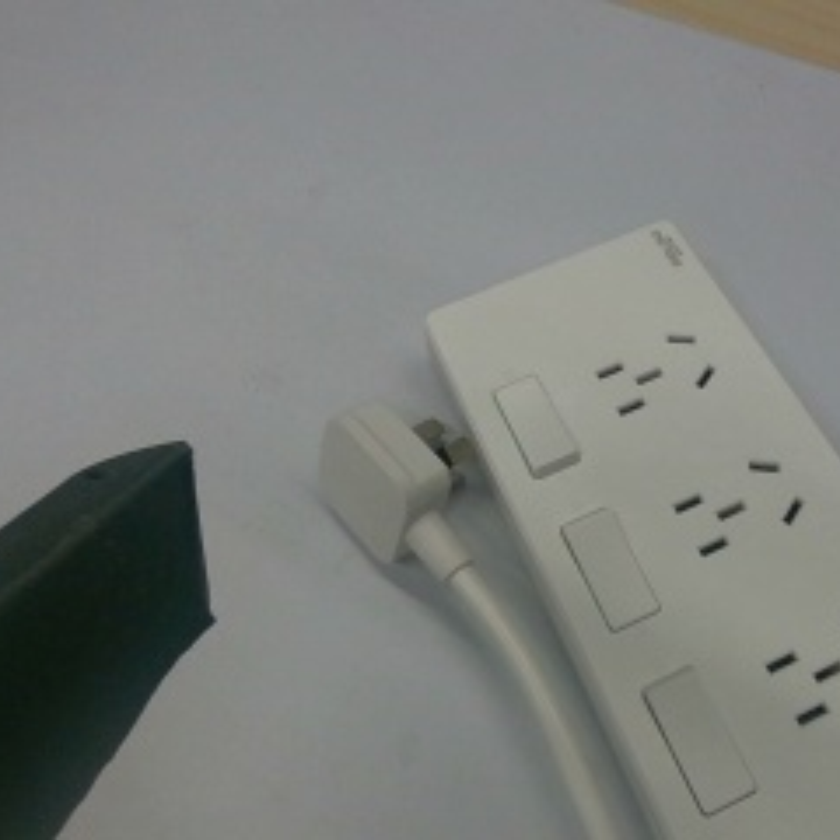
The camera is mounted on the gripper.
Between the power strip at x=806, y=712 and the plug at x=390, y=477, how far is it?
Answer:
My estimate is 11.3 cm.
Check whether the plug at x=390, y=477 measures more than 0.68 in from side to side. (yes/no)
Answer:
yes
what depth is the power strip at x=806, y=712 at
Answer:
Looks like 17.4 cm.
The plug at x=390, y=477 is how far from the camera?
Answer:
That's 19.2 cm.
